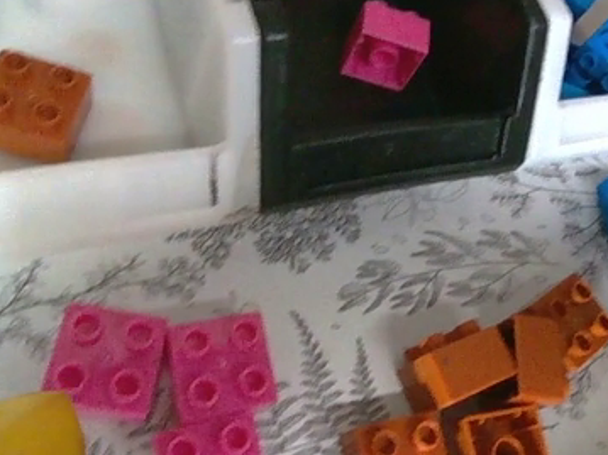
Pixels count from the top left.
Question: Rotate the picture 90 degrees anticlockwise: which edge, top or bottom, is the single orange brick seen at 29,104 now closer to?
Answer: bottom

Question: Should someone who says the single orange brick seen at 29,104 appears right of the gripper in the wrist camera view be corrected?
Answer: yes

